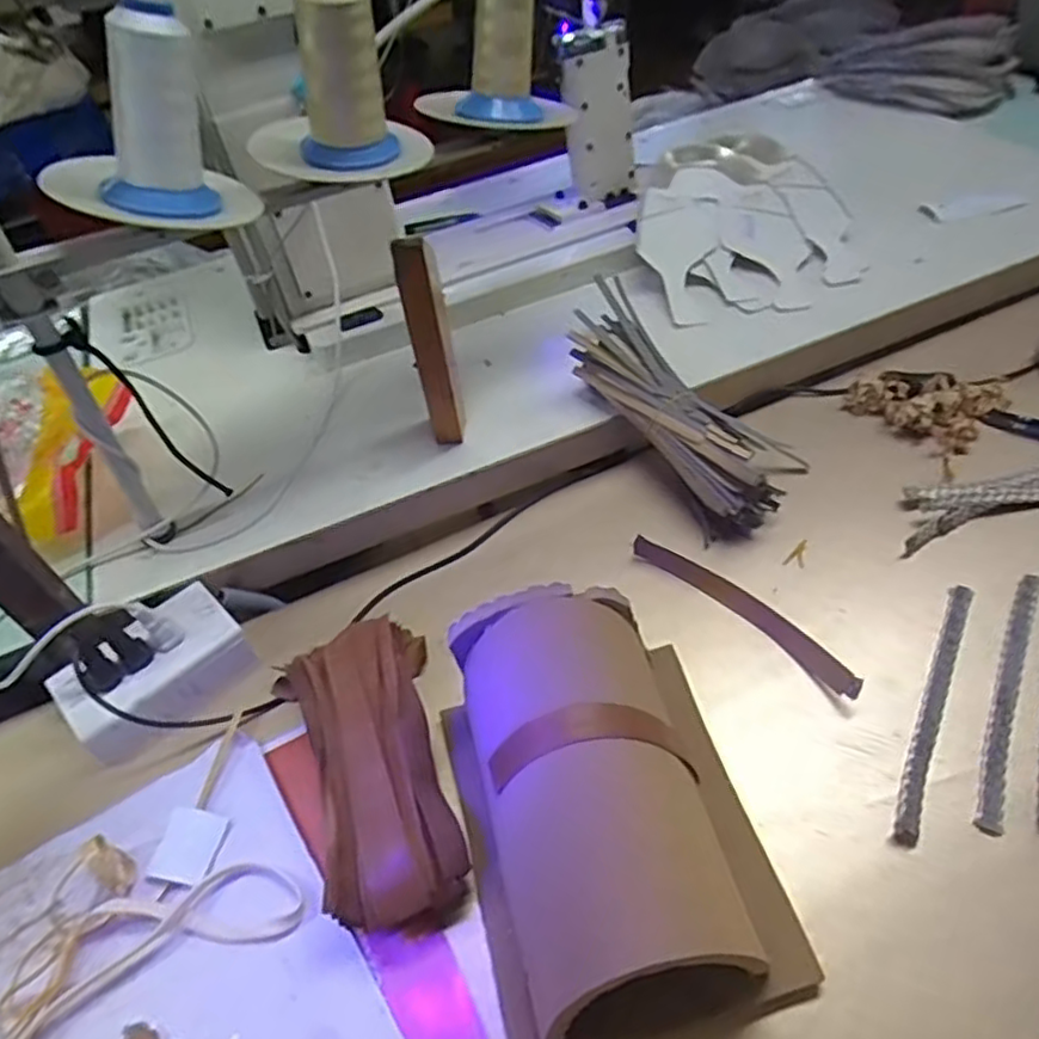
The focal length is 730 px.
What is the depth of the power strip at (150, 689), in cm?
52.9
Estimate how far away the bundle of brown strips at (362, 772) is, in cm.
45.7
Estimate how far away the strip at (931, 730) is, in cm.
46.4
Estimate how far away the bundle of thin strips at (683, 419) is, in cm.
61.1
